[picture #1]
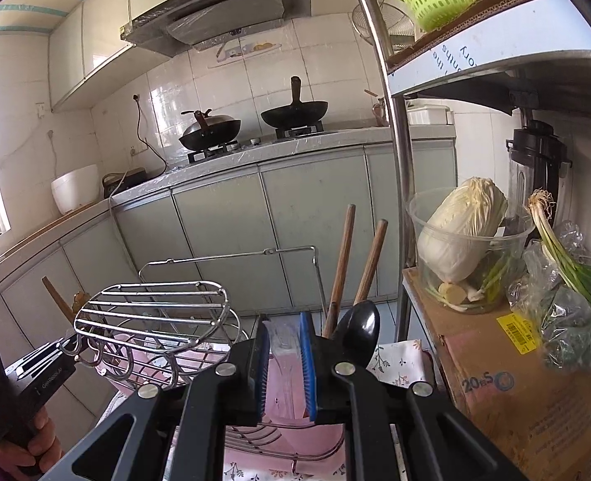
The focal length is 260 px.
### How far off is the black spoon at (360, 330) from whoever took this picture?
about 11.7cm

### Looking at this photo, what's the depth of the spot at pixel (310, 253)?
about 104.2cm

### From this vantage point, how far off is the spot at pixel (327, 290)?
about 111.6cm

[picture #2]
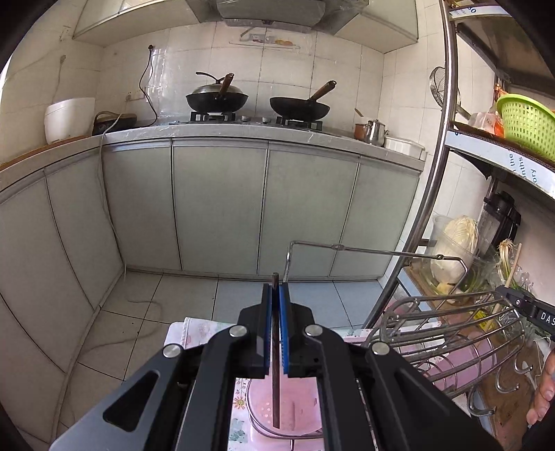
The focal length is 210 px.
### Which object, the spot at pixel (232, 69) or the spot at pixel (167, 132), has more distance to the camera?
the spot at pixel (232, 69)

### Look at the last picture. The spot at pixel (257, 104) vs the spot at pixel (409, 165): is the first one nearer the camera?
no

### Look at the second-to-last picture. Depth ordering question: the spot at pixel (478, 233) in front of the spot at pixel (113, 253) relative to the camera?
yes

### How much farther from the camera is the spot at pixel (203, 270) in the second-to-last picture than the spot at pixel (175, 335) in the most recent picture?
81.9cm

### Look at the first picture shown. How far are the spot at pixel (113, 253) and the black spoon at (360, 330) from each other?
about 124.8cm

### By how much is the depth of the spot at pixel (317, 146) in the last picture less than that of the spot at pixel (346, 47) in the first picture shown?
33.2cm

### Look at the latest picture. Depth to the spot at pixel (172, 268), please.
about 103.0cm

